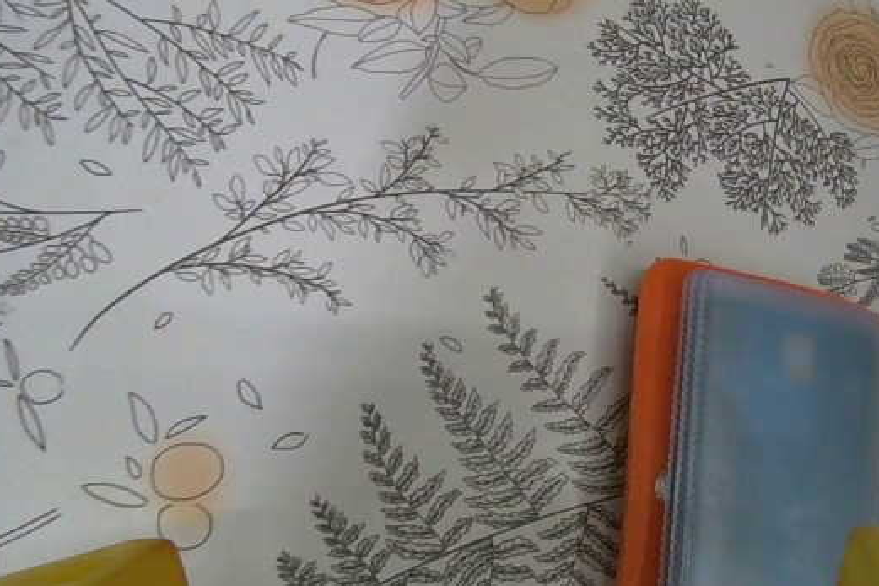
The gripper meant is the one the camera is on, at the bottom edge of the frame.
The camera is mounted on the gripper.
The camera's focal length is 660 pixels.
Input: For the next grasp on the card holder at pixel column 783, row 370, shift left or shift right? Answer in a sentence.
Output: To reach the card holder at pixel column 783, row 370, the hand has to go right.
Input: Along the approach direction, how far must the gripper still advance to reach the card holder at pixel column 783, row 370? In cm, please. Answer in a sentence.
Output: Ignoring sideways offset, the card holder at pixel column 783, row 370 is ahead of the fingertips along the tool axis by 6.2 centimetres.
